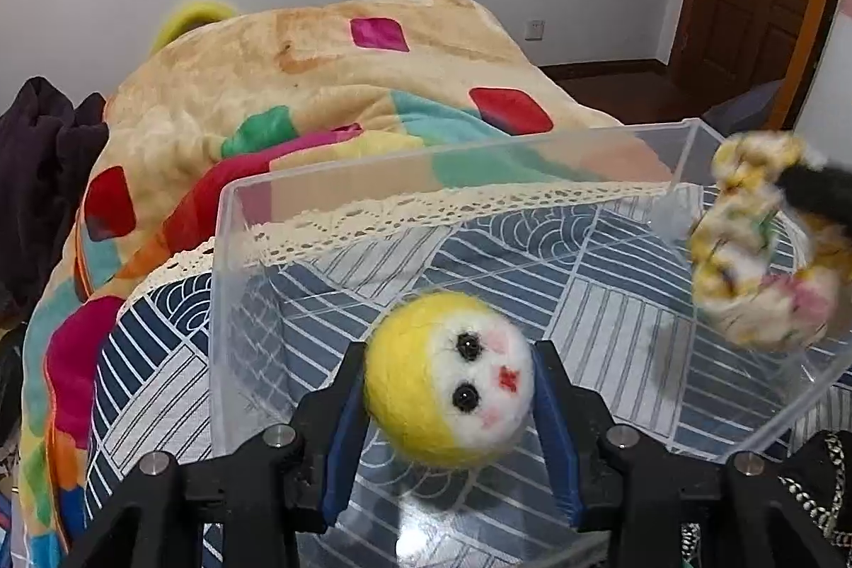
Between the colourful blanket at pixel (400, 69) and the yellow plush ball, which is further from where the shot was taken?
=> The colourful blanket.
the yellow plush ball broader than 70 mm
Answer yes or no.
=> No.
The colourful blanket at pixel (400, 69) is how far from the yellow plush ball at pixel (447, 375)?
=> 496 mm.
